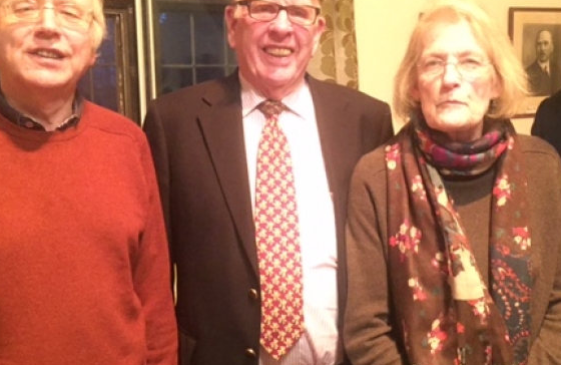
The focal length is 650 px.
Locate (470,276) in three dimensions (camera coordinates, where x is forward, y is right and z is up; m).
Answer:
(1.45, 0.42, -0.21)

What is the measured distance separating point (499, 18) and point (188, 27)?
156 centimetres

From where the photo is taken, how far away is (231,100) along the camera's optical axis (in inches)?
66.7

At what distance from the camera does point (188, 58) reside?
2791 millimetres

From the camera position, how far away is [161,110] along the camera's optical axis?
1.68m

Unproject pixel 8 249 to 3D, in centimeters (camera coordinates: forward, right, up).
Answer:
(129, -53, -13)

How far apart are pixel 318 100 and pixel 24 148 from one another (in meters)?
0.75

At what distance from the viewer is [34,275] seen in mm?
1304

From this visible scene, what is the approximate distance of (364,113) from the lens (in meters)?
1.79

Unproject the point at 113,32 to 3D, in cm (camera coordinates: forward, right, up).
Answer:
(264, -68, 61)

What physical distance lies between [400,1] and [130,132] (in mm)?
1769

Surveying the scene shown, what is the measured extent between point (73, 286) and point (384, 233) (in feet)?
2.32

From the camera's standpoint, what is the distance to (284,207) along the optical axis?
1609 mm

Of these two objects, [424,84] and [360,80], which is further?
[360,80]

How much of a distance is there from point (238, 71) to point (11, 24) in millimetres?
607

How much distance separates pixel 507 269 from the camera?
1.46 meters

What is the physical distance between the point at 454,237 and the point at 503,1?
2.12 m

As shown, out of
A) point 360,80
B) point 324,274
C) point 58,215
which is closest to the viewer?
point 58,215

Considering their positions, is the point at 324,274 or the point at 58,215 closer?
the point at 58,215

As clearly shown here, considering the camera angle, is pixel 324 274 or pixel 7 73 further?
pixel 324 274

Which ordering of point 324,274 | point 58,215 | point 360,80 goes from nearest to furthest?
point 58,215 < point 324,274 < point 360,80

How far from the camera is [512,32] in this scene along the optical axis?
10.5ft

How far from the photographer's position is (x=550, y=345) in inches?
59.2
